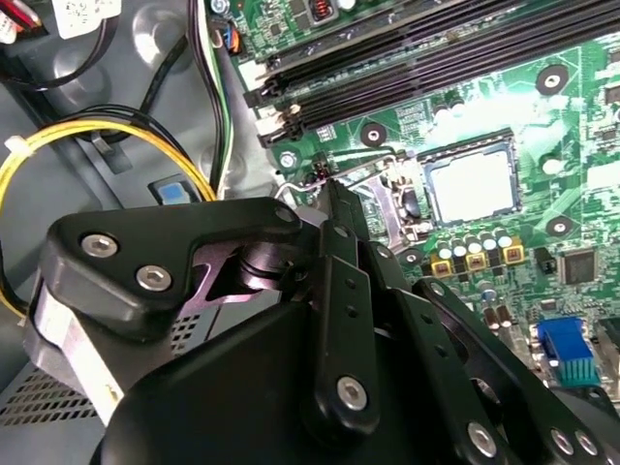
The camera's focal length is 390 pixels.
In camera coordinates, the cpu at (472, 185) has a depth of 7.0 inches.
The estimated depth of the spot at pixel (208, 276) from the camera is 4.0 inches.
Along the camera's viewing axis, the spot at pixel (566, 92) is 6.2 inches out.
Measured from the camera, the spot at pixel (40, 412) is 4.9 inches away.
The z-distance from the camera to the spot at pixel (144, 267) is 2.9 inches.
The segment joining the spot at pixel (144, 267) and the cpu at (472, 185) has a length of 6.0 inches.
